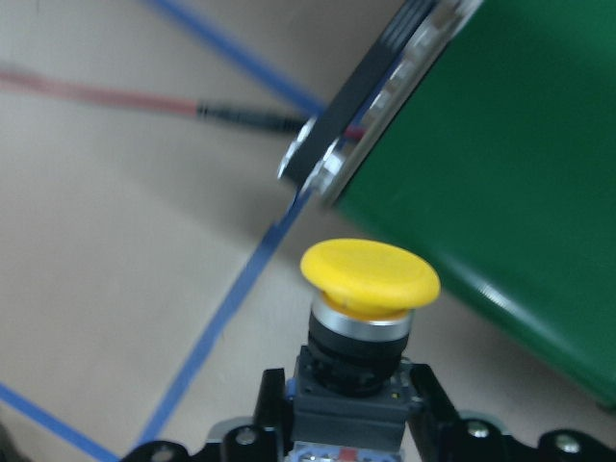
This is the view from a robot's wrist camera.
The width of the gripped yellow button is 0.040 metres.
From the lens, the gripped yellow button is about 0.128 metres away.
